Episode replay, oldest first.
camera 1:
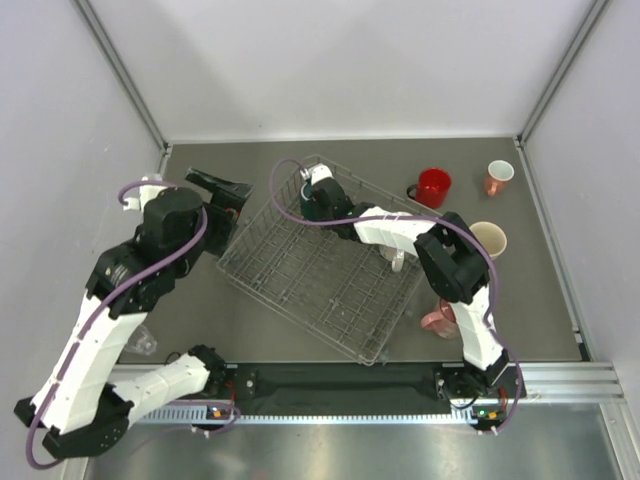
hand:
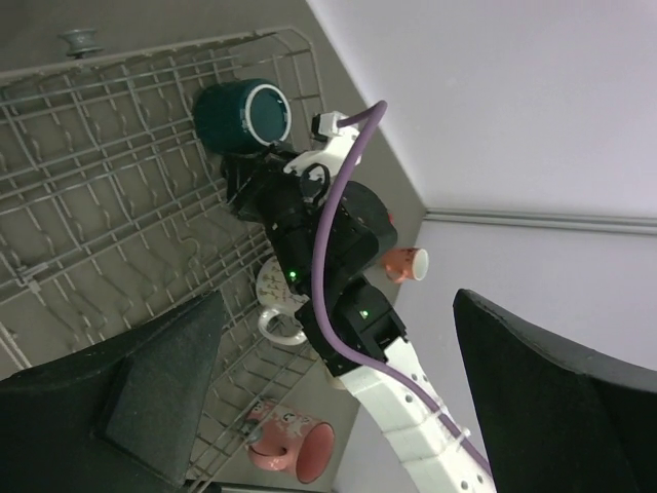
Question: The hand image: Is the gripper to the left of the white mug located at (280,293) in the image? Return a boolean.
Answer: false

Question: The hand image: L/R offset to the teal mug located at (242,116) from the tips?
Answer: left by 0.106 m

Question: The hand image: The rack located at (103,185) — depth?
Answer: 0.418 m

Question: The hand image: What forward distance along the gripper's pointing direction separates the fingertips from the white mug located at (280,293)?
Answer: 0.235 m

